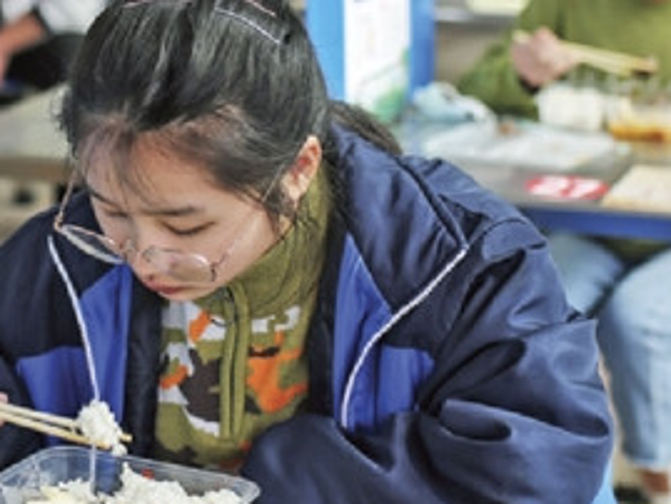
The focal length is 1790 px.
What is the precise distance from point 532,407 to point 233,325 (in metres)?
0.31

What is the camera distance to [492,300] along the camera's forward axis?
1545 millimetres

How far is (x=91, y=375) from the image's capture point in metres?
1.67

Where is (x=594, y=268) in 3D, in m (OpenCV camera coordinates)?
(0.44, 0.03, 3.16)

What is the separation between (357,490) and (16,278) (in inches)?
16.8

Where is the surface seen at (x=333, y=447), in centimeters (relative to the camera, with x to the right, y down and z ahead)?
(0, 16, 148)

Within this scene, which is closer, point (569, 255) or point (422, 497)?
point (422, 497)

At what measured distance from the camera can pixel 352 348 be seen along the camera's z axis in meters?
1.58

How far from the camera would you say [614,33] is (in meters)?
3.46

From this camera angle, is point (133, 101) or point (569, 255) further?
point (569, 255)

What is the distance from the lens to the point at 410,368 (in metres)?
1.57

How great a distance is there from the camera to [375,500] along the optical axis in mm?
1447

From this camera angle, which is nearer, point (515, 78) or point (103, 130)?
point (103, 130)

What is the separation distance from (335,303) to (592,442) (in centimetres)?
25

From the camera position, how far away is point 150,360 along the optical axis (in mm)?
1672

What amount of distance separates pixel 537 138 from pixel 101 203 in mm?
1761

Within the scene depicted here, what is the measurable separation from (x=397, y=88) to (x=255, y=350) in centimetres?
163

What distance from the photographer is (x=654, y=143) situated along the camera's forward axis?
3193 millimetres

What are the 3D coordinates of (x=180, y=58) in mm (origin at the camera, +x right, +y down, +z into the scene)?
(-126, -158, 1461)

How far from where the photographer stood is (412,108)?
3.34 meters

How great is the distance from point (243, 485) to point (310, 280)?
250 millimetres
